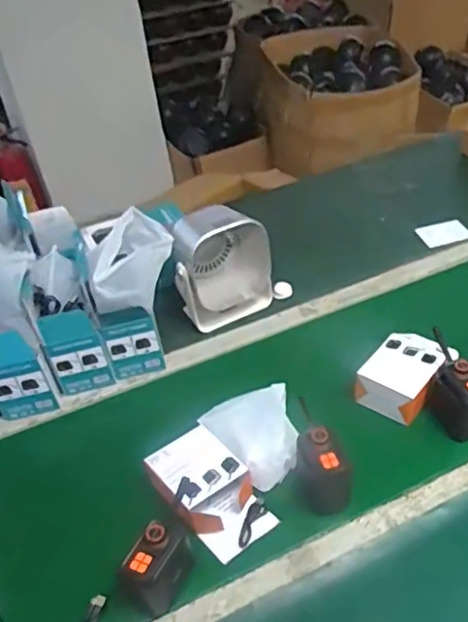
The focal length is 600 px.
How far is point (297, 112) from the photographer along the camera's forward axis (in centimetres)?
231.6

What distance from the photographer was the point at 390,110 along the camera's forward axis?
2389 mm

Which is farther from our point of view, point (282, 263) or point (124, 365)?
point (282, 263)

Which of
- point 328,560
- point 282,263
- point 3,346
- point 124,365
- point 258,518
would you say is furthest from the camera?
point 282,263

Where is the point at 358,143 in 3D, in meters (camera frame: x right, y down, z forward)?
(0.477, -0.605, 2.380)

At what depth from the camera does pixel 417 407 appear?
873 mm

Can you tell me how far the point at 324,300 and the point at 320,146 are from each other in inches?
51.78

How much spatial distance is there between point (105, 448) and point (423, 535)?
1.822 ft

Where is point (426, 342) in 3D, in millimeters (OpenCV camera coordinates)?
(315, 52, 956)

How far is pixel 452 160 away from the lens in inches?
61.44

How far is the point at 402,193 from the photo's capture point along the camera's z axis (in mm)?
1445

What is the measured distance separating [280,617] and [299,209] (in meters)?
0.948

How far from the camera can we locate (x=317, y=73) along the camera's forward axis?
261.5cm

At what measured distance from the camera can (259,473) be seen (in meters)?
0.823

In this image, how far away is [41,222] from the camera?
1.103m

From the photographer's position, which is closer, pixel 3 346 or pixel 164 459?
pixel 164 459

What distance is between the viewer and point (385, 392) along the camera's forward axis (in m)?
0.889

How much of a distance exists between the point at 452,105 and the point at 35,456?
2.288m

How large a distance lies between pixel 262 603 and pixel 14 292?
0.562 meters

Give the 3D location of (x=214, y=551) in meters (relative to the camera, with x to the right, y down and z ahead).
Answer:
(-0.028, 0.328, 0.773)

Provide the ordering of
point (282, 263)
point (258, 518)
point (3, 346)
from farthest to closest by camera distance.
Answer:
point (282, 263) > point (3, 346) > point (258, 518)

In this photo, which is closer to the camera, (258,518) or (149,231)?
(258,518)

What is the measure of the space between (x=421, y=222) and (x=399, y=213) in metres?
0.055
